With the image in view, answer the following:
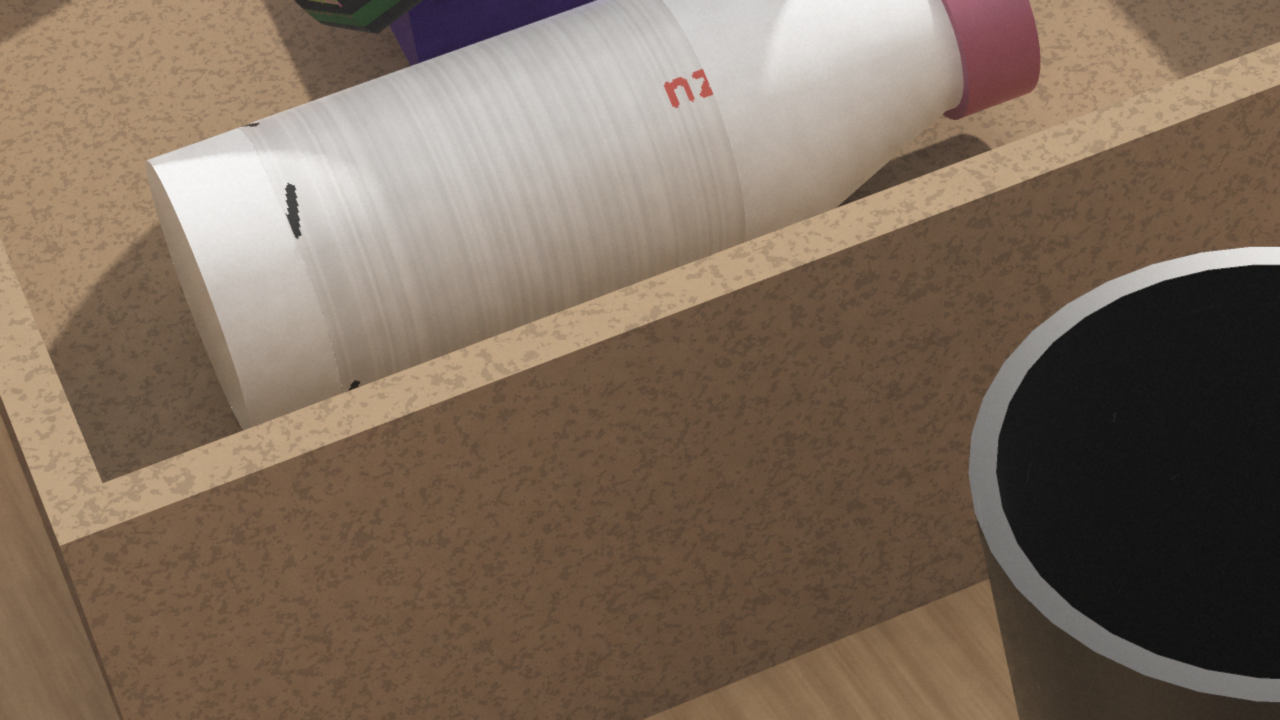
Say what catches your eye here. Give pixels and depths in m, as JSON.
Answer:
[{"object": "bottle", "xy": [550, 173], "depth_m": 0.474}]

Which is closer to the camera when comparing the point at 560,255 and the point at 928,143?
the point at 560,255

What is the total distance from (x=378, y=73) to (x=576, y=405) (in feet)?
0.56

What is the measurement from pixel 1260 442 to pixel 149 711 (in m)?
0.15

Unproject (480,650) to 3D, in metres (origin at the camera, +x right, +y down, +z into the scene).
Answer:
(-0.022, 0.040, 0.426)

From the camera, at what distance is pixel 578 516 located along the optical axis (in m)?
0.42

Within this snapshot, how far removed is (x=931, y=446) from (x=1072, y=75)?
0.12 meters

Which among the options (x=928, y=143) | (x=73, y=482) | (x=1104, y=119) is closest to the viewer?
(x=73, y=482)

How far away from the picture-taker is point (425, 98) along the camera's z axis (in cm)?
47.8

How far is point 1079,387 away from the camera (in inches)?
14.16

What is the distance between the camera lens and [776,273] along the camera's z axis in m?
0.40

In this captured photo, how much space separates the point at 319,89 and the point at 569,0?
4.8 centimetres

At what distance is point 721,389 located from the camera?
412 mm

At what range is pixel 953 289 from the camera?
0.42 m

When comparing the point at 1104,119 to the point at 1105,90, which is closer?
the point at 1104,119

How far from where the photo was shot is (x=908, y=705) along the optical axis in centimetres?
44.5

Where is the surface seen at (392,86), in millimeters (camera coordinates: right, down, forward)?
(-38, -42, 482)

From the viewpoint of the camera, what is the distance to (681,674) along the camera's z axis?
17.57 inches
